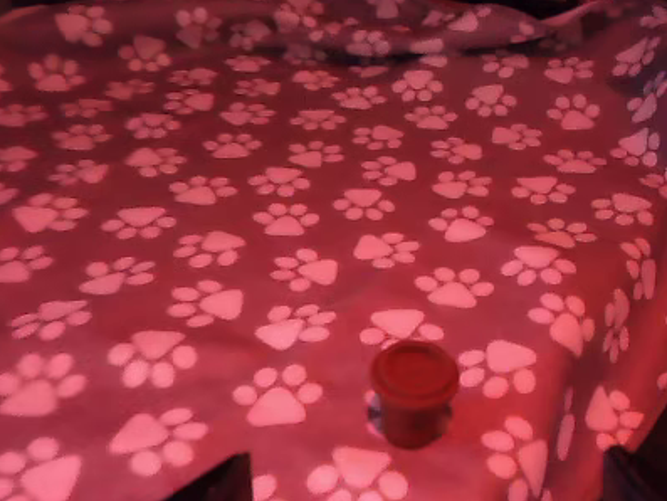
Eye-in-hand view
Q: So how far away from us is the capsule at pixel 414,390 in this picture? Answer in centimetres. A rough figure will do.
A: 24
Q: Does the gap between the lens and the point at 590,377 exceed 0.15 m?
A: yes
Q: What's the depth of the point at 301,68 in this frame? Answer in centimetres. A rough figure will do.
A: 55
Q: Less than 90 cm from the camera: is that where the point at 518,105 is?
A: yes
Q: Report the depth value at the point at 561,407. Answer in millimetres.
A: 286
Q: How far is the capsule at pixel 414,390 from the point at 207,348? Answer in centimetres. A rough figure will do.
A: 10
